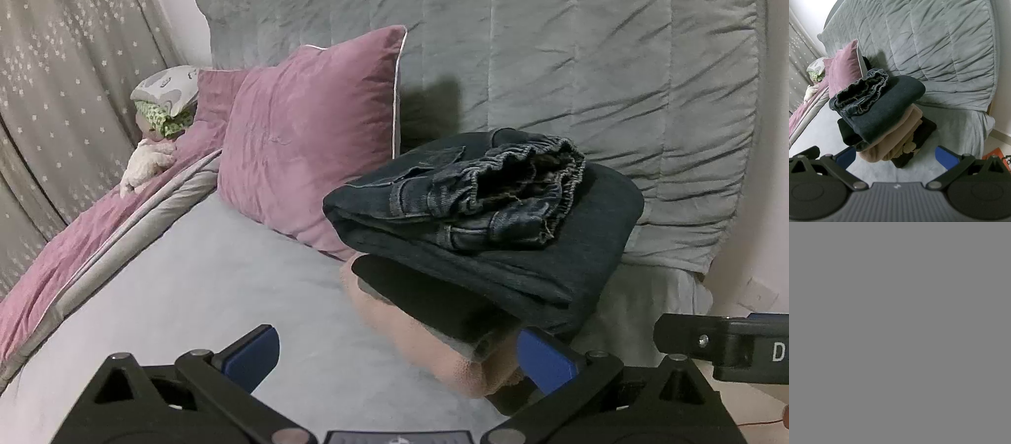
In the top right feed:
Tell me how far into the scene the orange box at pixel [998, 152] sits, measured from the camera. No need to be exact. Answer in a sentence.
The camera depth at the orange box at pixel [998, 152] is 23 inches.
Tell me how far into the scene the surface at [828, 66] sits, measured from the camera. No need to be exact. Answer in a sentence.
The camera depth at the surface at [828, 66] is 48 inches.
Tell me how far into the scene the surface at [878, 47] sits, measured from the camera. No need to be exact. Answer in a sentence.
The camera depth at the surface at [878, 47] is 21 inches.
